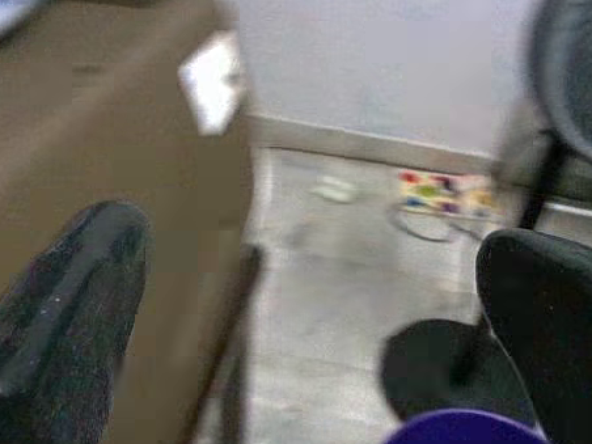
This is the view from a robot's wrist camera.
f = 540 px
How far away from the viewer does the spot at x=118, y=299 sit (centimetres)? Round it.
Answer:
Approx. 8 cm.
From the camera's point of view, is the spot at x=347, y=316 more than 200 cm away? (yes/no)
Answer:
No.
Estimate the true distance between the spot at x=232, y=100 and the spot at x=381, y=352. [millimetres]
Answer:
Approx. 714 mm.
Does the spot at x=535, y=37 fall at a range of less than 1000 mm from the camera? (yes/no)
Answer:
Yes.
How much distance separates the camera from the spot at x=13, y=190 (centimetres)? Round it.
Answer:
Approx. 20 cm.
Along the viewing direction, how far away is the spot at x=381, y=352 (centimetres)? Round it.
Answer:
Approx. 101 cm.
